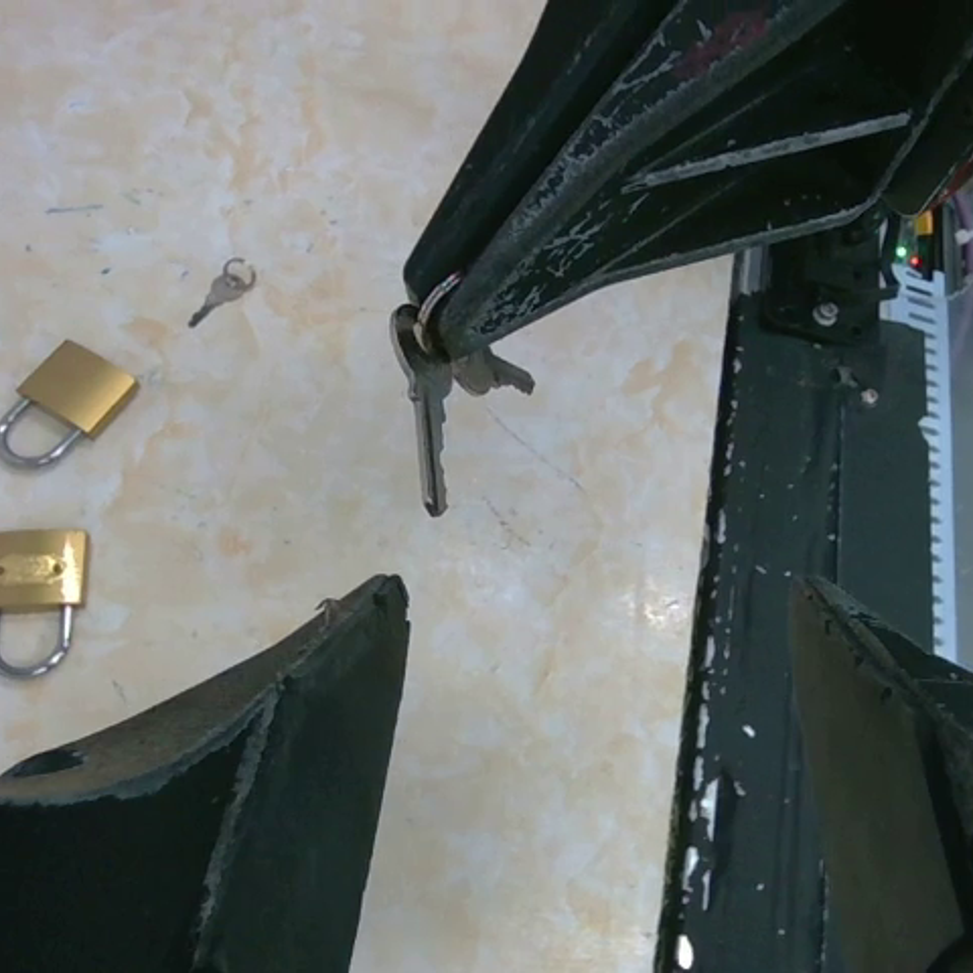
Prompt: What's the span of the brass padlock at (78, 386) along its longest direction, in cm?
Response: Roughly 5.8 cm.

Prompt: How wide is the brass padlock at (78, 386) where the fingers would close on it, in cm?
Response: Roughly 3.7 cm.

Prompt: Tell me which of the brass padlock at (78, 386) and the silver key at (428, 373) sits nearer to the lens.
Response: The silver key.

